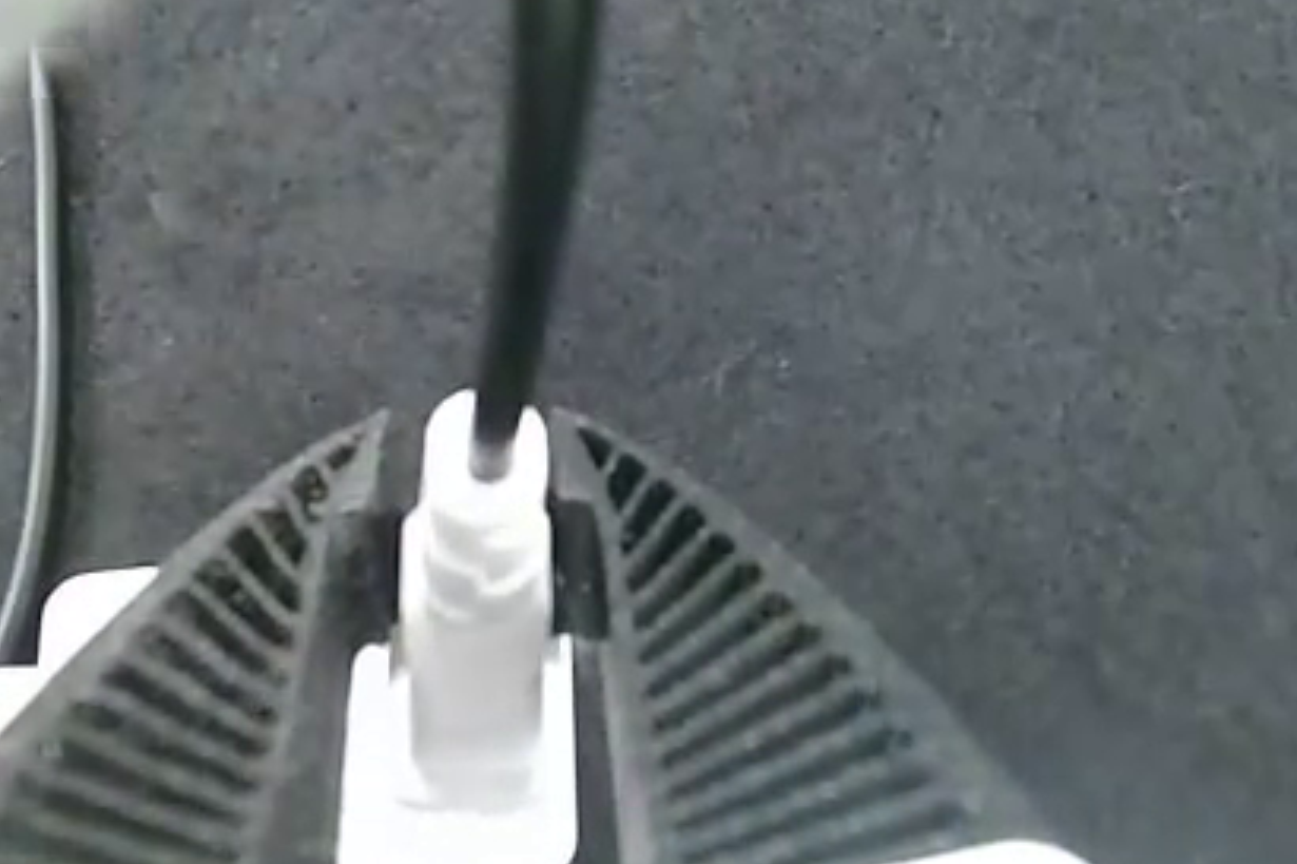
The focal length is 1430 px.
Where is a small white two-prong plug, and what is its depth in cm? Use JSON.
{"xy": [469, 653], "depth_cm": 11.6}
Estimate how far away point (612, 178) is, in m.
0.167
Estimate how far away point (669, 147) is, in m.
0.169
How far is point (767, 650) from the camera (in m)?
0.095
